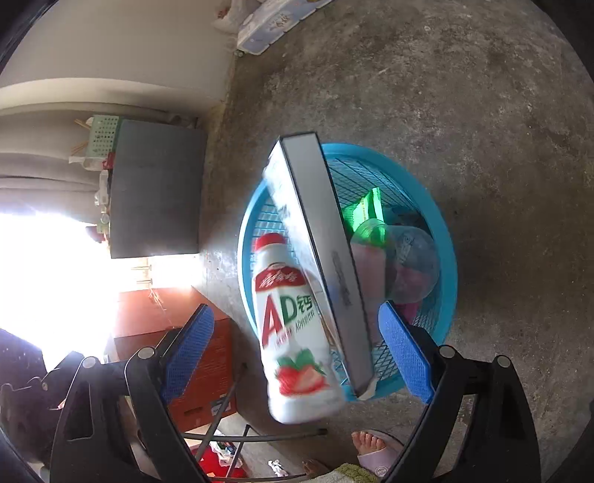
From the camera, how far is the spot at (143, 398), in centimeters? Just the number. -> 4.5
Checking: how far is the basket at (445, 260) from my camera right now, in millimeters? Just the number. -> 122
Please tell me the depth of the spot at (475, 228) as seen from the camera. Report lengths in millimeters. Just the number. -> 253
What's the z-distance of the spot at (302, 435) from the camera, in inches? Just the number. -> 18.1
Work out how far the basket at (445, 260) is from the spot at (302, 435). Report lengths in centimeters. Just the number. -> 61.2
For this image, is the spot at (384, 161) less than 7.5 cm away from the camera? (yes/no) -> no
